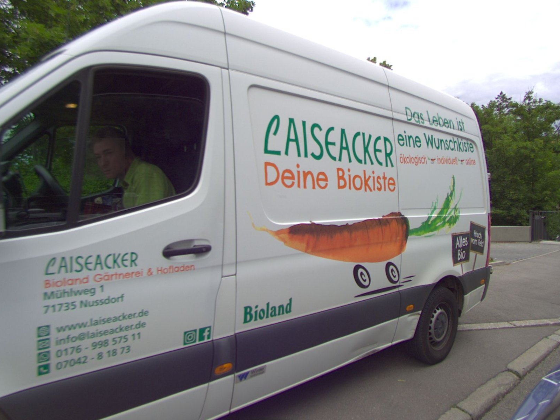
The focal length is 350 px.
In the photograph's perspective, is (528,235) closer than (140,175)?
No

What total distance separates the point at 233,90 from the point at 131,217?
773mm

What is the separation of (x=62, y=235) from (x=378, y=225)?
2019mm

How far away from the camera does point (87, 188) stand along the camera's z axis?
4.60ft

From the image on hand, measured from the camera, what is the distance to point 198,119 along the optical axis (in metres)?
1.77

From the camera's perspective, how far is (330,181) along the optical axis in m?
2.25

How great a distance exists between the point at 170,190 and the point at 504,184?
24265mm

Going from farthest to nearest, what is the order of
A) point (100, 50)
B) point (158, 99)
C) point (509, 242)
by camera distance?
1. point (509, 242)
2. point (158, 99)
3. point (100, 50)

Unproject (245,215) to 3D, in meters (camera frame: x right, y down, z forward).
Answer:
(-0.18, 0.03, 1.82)

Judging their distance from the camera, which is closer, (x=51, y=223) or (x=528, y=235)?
(x=51, y=223)

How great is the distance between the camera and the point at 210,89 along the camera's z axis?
1.83 m

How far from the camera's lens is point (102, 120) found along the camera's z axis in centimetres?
149

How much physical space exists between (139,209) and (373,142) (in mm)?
1814

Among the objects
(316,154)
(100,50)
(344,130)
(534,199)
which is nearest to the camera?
(100,50)

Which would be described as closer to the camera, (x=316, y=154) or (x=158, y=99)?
(x=158, y=99)

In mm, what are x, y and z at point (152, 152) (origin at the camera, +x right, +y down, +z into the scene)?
(-612, -267, 1654)

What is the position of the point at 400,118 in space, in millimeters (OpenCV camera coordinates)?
(1013, -739, 2925)

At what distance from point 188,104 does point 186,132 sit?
14cm

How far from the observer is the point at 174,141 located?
181 centimetres

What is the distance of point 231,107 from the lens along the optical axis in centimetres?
181

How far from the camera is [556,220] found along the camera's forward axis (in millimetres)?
24428

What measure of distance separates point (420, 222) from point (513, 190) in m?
21.8

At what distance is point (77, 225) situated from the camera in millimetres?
1410
